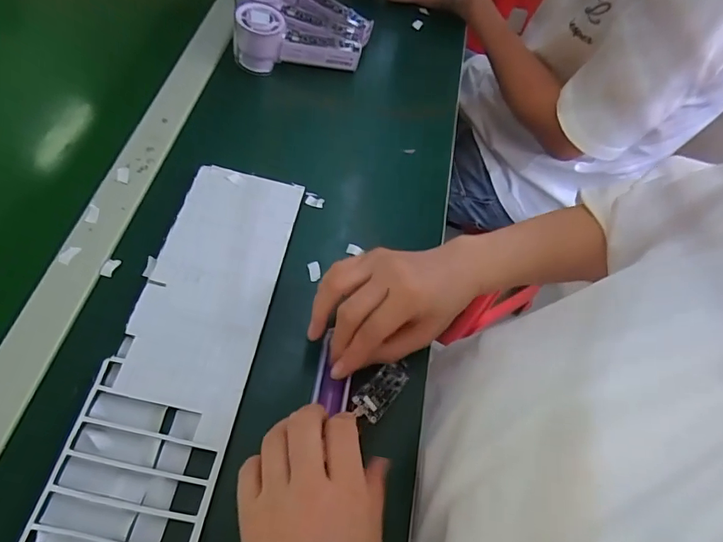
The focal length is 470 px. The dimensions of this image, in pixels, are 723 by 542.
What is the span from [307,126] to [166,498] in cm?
46.7

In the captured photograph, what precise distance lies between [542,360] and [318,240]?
24.8 centimetres

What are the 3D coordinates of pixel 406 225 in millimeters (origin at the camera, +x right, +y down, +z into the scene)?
(69, -69, 718)

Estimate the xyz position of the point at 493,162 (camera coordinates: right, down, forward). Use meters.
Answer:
(0.217, -0.178, 0.767)

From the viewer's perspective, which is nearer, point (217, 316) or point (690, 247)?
point (690, 247)

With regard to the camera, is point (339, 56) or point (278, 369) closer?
point (278, 369)

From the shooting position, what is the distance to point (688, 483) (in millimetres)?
185

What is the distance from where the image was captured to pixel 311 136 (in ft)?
2.106

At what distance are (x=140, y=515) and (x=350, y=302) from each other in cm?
20.5

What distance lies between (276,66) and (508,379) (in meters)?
0.466

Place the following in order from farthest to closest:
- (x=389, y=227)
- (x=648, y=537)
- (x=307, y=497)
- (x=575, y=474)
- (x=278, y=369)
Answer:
1. (x=389, y=227)
2. (x=278, y=369)
3. (x=307, y=497)
4. (x=575, y=474)
5. (x=648, y=537)

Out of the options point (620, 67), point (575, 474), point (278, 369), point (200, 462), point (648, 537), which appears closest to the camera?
point (648, 537)

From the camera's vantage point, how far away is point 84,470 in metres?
0.336

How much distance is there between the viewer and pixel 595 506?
0.212m

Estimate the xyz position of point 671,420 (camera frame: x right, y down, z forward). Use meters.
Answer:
(0.136, 0.065, 0.208)

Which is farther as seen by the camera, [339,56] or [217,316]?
[339,56]

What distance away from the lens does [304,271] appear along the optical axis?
44.5 centimetres

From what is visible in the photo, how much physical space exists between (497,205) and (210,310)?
55.6 centimetres

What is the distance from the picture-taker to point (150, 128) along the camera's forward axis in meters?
0.504

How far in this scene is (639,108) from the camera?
1.737 ft

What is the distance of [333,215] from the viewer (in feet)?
1.602

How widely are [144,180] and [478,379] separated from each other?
0.370m

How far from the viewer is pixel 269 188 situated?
47.7 centimetres
